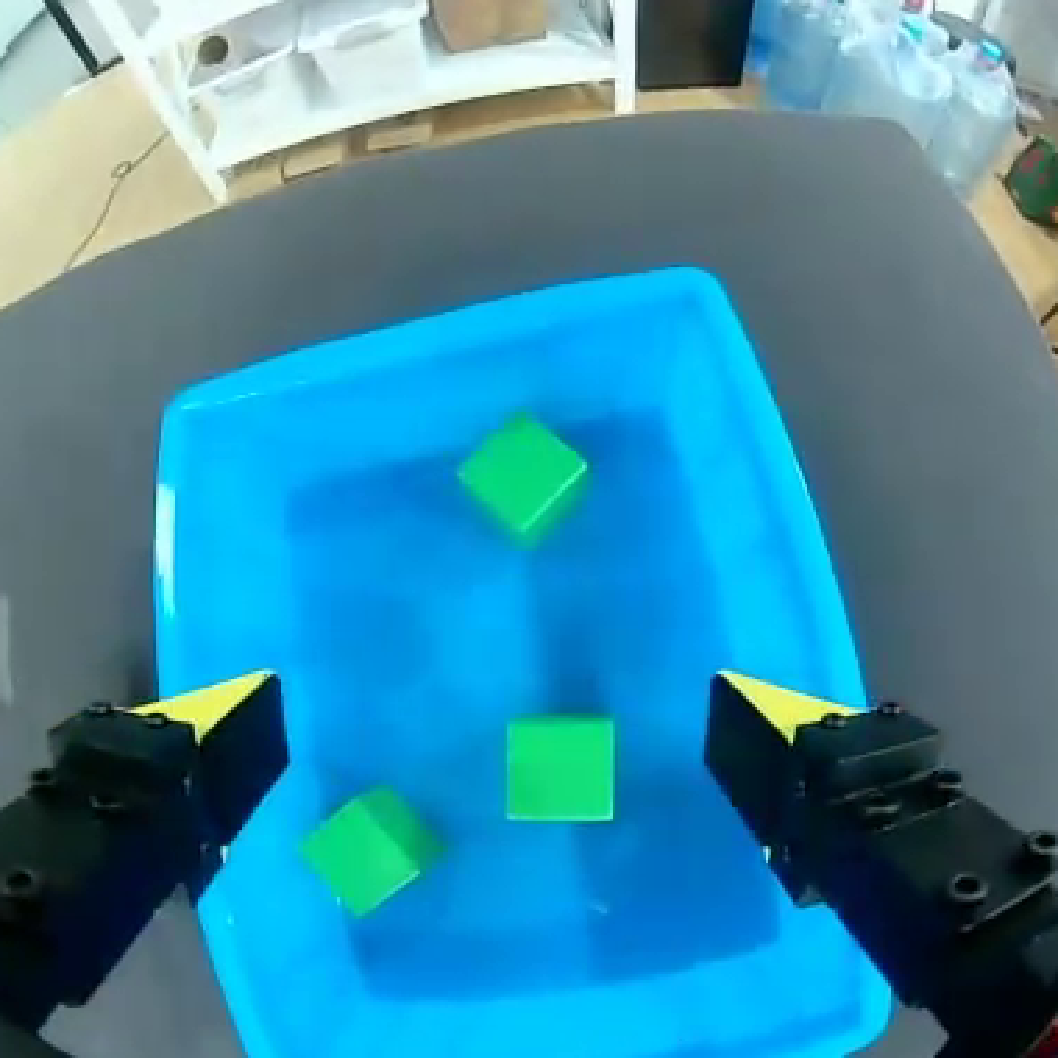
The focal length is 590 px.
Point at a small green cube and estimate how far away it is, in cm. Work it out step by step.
Pixel: (527, 474)
Edges: (488, 438), (563, 513)
Size in pixels = sqrt((563 - 488)^2 + (513 - 438)^2) = 106 px
Physical size: about 3.3 cm
Depth = focal length * physical size / size in pixels = 590 * 3.3 / 106 = 18.4 cm
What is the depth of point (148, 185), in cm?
149.0
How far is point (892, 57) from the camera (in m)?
0.819
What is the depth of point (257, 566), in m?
0.190
